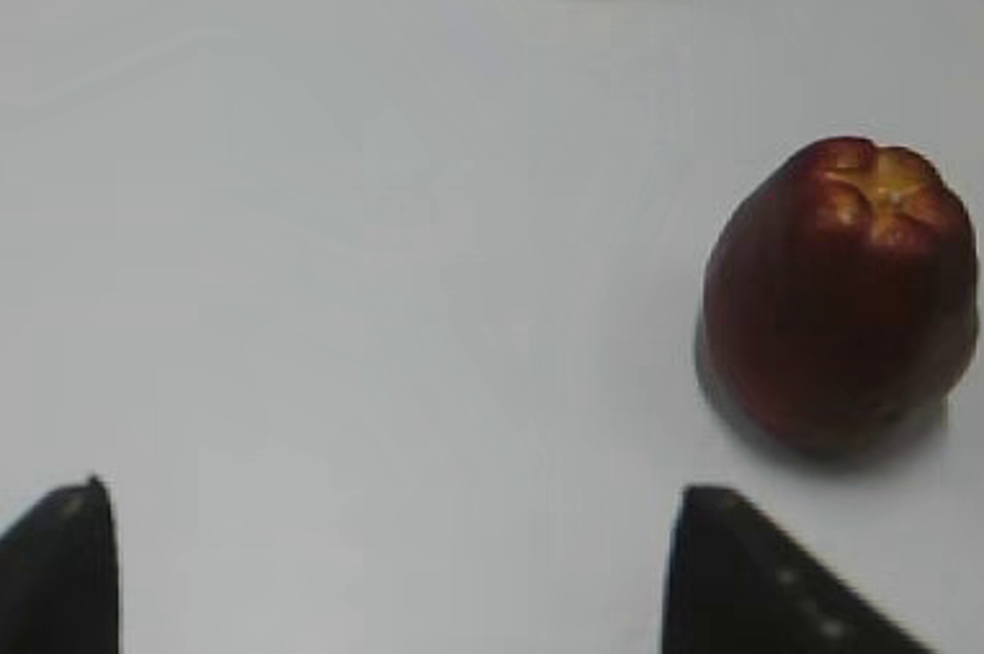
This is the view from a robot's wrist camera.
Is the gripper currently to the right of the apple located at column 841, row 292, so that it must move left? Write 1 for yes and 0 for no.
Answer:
0
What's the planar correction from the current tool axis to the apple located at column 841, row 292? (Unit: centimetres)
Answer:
right 11.6 cm; down 5.1 cm
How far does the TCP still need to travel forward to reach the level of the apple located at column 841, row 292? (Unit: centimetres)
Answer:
19.7 cm
